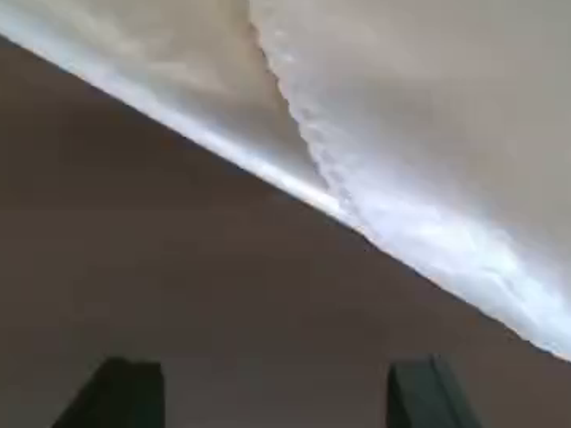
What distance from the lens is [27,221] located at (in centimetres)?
19.2

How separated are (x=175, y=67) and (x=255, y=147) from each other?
33 millimetres

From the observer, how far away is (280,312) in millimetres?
209

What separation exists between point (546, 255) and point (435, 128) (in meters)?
0.060

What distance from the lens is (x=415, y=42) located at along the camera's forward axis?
182 millimetres

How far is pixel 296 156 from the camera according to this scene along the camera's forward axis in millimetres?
190

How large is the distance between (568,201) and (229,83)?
118 mm

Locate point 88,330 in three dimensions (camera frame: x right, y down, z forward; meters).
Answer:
(-0.064, 0.038, 0.206)

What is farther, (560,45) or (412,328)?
(412,328)

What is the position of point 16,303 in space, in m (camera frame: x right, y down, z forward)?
(-0.085, 0.028, 0.201)

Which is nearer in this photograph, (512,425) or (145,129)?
(145,129)

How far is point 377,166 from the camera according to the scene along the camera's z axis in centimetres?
19.2

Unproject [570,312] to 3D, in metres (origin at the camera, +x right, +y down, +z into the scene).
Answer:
(0.100, 0.035, 0.212)

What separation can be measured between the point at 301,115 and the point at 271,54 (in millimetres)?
20

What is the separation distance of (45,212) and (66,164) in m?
0.017

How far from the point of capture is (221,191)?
194mm

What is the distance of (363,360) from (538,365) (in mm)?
66

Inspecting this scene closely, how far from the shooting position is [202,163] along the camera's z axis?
0.623 ft

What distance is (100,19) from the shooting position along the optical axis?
0.571ft

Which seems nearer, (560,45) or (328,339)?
(560,45)

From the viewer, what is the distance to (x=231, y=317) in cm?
20.8
